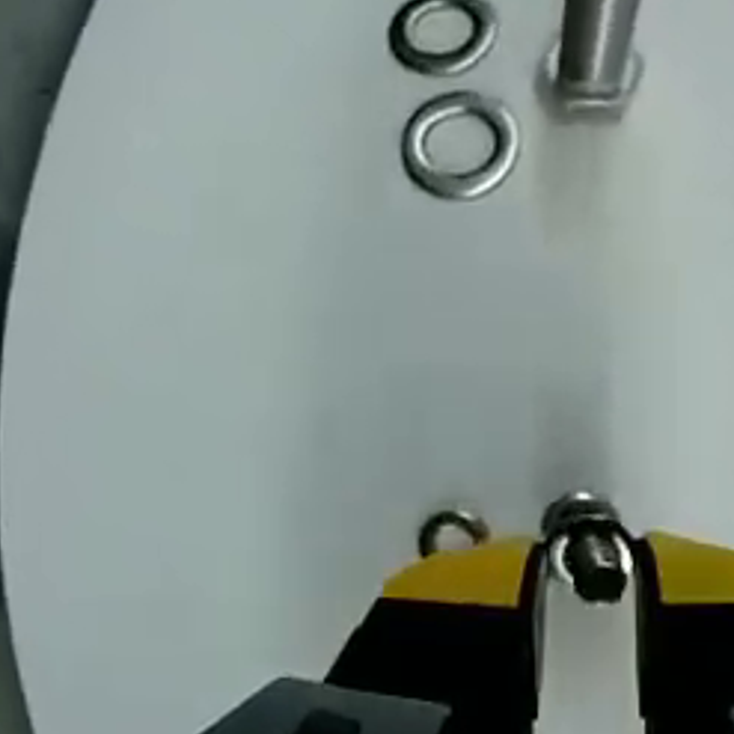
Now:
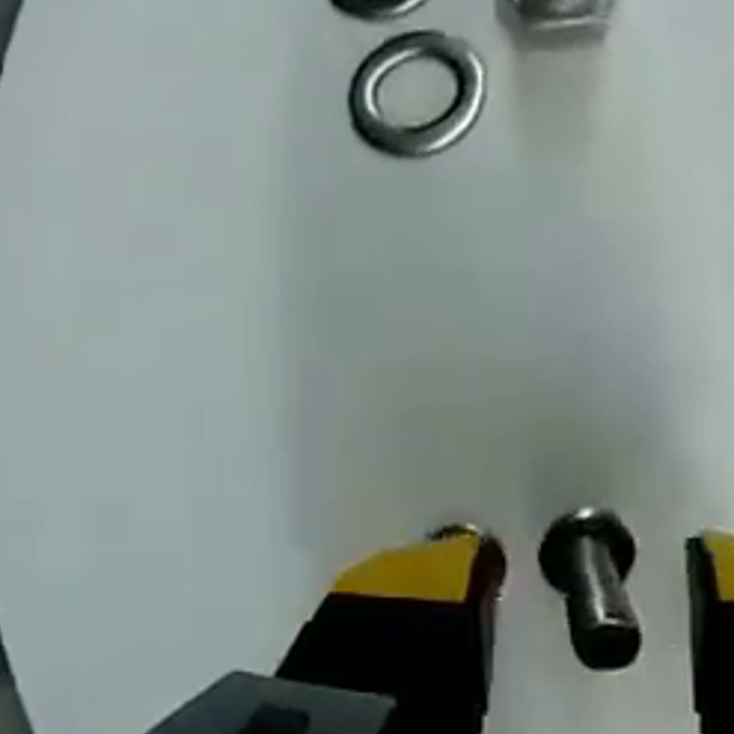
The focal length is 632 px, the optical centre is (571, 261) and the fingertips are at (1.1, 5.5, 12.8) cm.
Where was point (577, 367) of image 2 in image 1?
[575, 396]
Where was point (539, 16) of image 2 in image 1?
[571, 95]
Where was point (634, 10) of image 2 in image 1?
[652, 95]
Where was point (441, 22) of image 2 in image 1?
[487, 85]
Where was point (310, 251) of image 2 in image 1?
[353, 268]
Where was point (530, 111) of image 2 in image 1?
[556, 175]
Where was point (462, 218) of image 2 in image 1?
[487, 258]
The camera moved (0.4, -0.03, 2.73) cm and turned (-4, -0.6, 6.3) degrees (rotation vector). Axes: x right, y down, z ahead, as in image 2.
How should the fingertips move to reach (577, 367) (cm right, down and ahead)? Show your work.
Match in image 1: (575, 396)
Lens distortion: too large to triangulate
Depth ≈ 14.1 cm
Right of the camera = (x − centre x) × depth / focal length = (577 − 571) × 14.1 / 632 = 0.1 cm
Down from the camera = (y − centre y) × depth / focal length = (367 − 261) × 14.1 / 632 = 2.4 cm
Offset = (right, down, depth) − fingertips = (0.1, 2.4, 14.1) − (1.1, 5.5, 12.8) = (-1.0, -3.1, 1.3) cm
Is that point where the fingertips would close? no
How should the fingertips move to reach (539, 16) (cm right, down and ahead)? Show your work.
Match in image 1: (571, 95)
Lens distortion: too large to triangulate
Depth ≈ 15.1 cm
Right of the camera ≈ -0.8 cm
Down from the camera ≈ -6.2 cm
Offset = (right, down, depth) − fingertips = (-0.8, -6.2, 15.1) − (1.1, 5.5, 12.8) = (-1.9, -11.7, 2.3) cm
Is that point where the fingertips would close? no
